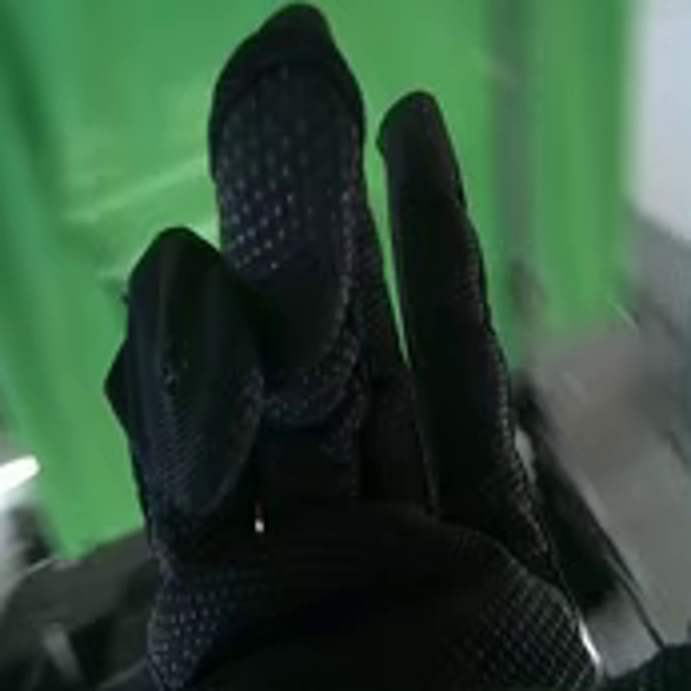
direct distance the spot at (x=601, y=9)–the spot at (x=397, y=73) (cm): 60.3
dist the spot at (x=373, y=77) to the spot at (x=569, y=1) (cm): 57.2
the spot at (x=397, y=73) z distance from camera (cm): 115.2
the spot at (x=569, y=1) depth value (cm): 120.0
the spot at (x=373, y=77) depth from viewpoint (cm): 113.5
